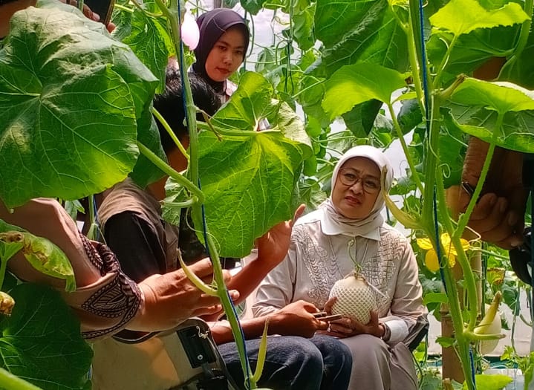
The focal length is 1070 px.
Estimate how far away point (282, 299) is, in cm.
323.7
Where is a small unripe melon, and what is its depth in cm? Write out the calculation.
Location: (353, 299)
Edges: (337, 281), (370, 319)
Size in the image = sqrt((370 - 337)**2 + (319 - 281)**2) = 50 px
Real size ~ 14.3 cm
Distance from the camera = focal length * real size / size in the image = 1070 * 14.3 / 50 = 306.0 cm
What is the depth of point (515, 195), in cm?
199.9
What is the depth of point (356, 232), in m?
3.418
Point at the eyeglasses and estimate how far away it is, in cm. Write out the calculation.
Location: (355, 178)
Edges: (339, 173), (379, 188)
Size in the image = sqrt((379 - 339)**2 + (188 - 173)**2) = 43 px
Real size ~ 13.7 cm
Distance from the camera = focal length * real size / size in the image = 1070 * 13.7 / 43 = 340.9 cm
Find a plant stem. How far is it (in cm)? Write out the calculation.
Location: (432, 236)
Edges: (430, 93), (468, 388)
Size in the image = sqrt((468 - 430)**2 + (388 - 93)**2) = 297 px
Real size ~ 48.5 cm
Distance from the camera = focal length * real size / size in the image = 1070 * 48.5 / 297 = 174.7 cm
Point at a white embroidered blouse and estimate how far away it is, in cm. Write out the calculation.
Location: (337, 264)
Edges: (278, 265), (417, 280)
Size in the image = sqrt((417 - 278)**2 + (280 - 265)**2) = 140 px
Real size ~ 44.4 cm
Distance from the camera = focal length * real size / size in the image = 1070 * 44.4 / 140 = 339.3 cm
